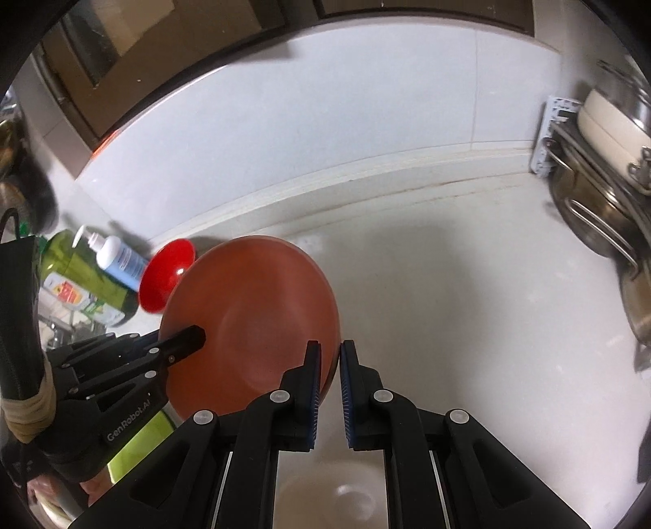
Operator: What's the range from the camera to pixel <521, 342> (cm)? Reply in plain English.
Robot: It's about 21.0cm away.
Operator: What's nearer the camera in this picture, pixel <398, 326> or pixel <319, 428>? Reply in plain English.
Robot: I'd say pixel <319, 428>.
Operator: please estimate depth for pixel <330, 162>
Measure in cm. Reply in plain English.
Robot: The depth is 30.9cm.
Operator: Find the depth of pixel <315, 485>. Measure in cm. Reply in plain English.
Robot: Pixel <315, 485> sits about 19.2cm away.
